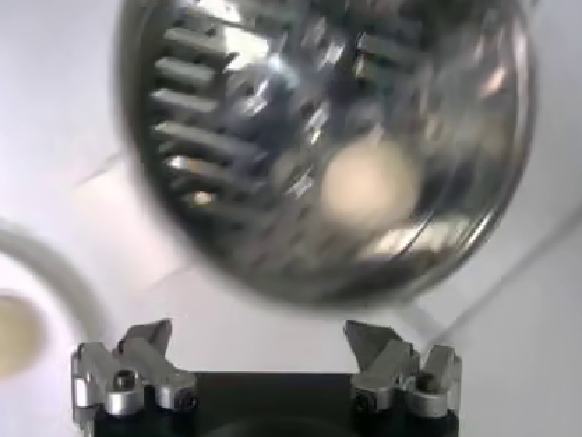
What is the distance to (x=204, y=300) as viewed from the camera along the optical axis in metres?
0.48

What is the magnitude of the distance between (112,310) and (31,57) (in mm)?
268

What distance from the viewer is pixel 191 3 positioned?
0.35 metres

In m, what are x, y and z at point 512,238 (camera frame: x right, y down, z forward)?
(0.274, 0.025, 0.604)

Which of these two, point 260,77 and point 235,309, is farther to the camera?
point 235,309

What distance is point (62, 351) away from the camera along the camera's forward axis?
1.431ft

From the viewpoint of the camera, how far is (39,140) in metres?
0.43

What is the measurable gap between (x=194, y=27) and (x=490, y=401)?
1.782ft

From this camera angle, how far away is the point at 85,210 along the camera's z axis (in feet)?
1.46

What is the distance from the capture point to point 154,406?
0.14m

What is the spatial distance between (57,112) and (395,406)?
42.6 centimetres

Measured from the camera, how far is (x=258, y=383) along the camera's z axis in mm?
159

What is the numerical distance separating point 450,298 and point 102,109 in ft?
1.49

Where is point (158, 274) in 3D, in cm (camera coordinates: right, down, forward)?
(-14.0, 5.9, 46.8)

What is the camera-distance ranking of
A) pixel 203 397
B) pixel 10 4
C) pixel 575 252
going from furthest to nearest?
1. pixel 575 252
2. pixel 10 4
3. pixel 203 397

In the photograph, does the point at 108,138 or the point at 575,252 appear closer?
the point at 108,138

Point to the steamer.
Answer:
[316, 116]

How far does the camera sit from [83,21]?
0.45m
